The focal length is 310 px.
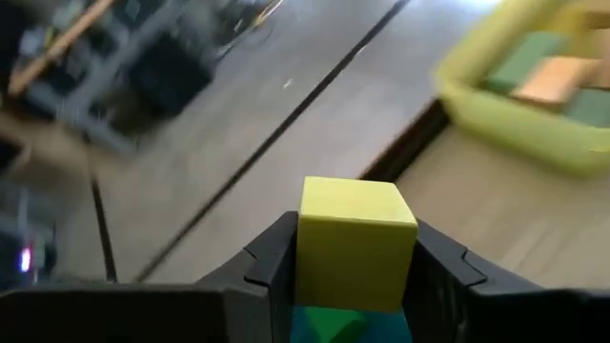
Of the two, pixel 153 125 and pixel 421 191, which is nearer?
pixel 421 191

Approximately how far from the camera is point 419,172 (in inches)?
10.83

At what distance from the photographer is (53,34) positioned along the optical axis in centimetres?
208.2

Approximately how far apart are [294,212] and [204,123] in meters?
2.321

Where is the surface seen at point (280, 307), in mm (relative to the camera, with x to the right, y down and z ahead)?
(-7, 32, 74)

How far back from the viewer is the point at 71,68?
218.2 cm

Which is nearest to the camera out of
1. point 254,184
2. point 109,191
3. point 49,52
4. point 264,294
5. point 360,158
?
point 264,294

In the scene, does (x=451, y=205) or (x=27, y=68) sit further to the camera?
(x=27, y=68)

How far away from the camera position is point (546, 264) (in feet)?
0.652

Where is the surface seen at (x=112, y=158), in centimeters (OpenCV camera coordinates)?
(-173.9, -14.3, 273.1)

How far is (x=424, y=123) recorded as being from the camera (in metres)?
0.282

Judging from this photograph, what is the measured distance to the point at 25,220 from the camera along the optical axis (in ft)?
8.206

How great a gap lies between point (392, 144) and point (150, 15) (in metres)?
2.625

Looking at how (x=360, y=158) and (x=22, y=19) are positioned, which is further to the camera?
(x=22, y=19)

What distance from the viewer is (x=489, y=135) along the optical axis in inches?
9.83

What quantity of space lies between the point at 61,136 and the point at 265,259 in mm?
4706

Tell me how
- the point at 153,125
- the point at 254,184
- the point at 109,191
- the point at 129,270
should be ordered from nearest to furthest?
the point at 254,184 < the point at 129,270 < the point at 109,191 < the point at 153,125

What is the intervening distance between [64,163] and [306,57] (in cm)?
291.0

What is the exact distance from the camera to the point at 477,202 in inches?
9.42

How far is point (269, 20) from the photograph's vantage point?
102.88 inches

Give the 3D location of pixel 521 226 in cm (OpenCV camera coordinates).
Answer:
(15.1, 3.7, 21.6)

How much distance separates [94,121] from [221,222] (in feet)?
5.505

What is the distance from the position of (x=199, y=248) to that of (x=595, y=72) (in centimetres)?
166.6
